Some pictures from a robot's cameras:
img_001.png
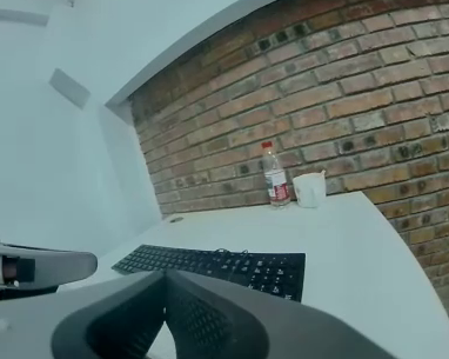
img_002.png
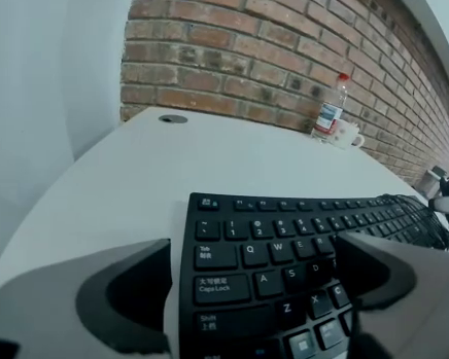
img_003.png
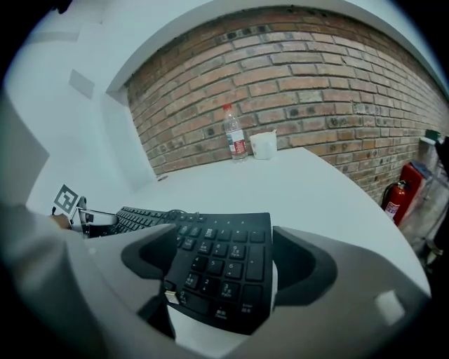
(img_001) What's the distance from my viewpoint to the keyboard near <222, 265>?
Roughly 320 mm
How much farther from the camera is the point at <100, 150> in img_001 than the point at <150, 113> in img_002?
355 mm
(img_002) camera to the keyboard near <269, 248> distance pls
Roughly 107 mm
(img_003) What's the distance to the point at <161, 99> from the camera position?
Roughly 434 mm
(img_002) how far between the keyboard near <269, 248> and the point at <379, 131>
Roughly 815 mm
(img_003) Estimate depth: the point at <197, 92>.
Roughly 388 mm
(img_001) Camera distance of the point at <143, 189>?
Roughly 847 mm
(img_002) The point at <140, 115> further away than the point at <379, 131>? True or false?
False
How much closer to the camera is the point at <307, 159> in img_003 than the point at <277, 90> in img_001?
319 mm
